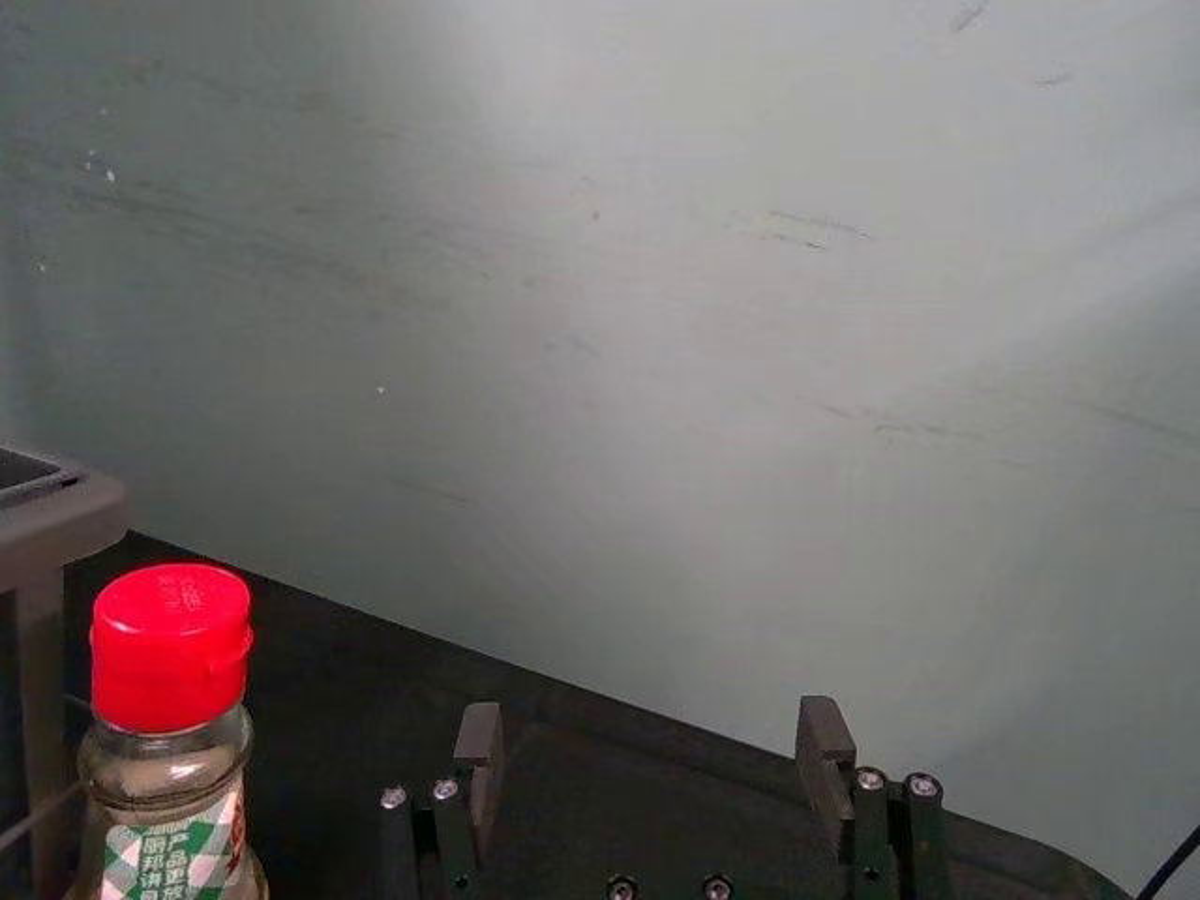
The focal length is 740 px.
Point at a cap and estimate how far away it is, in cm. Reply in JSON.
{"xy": [173, 636], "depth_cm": 14.5}
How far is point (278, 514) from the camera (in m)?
0.805
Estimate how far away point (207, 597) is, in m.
0.156
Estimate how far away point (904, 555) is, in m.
0.661
